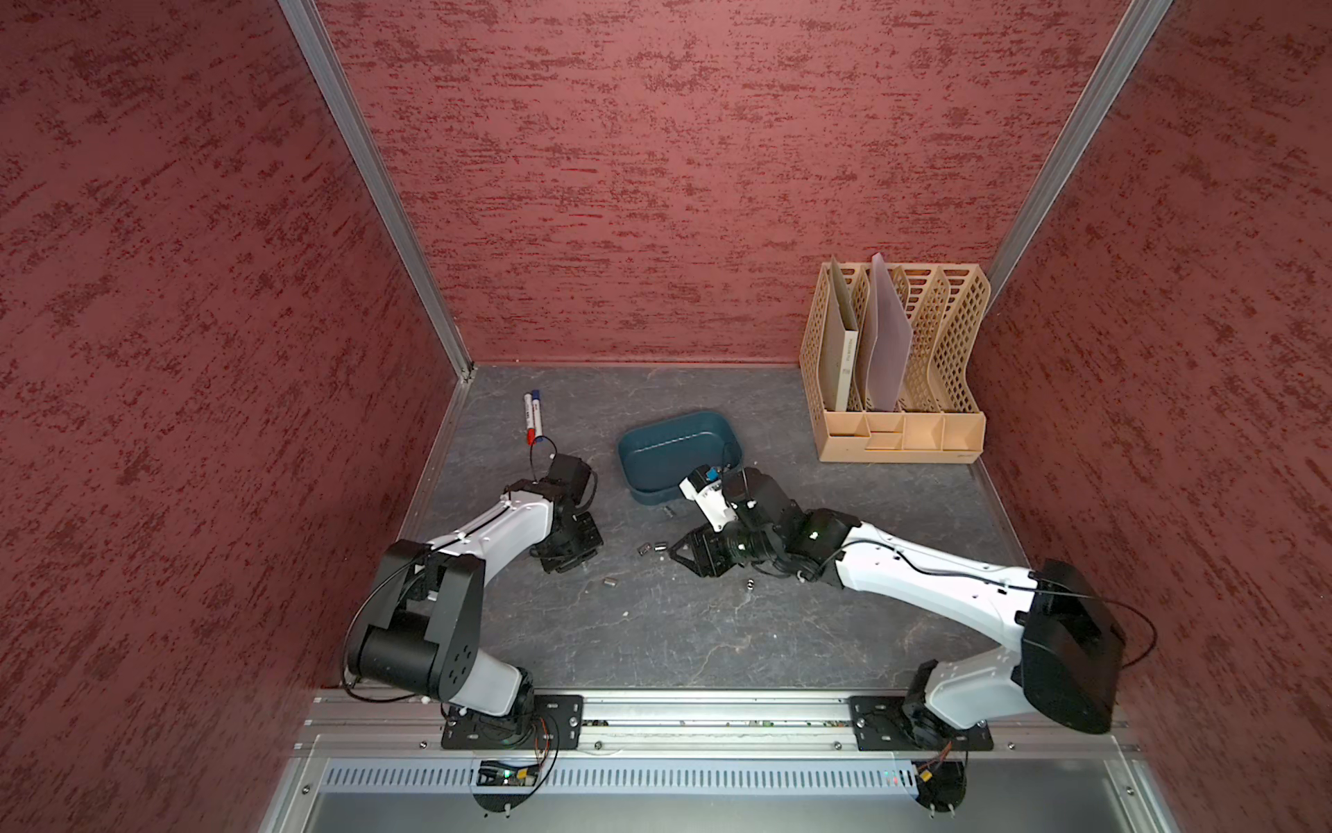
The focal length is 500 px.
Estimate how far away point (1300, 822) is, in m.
0.550
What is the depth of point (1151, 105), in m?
0.726
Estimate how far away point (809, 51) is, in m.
0.754
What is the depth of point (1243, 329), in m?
0.604
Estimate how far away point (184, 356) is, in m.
0.564
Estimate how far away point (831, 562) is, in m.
0.551
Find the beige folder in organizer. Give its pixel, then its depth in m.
(841, 330), 0.879 m
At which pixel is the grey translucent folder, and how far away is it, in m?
(886, 354), 1.050 m
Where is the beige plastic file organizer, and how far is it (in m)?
(942, 421), 1.018 m
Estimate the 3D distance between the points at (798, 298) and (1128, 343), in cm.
56.9
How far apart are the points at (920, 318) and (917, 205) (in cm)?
27.5
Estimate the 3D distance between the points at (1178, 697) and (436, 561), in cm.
96.3
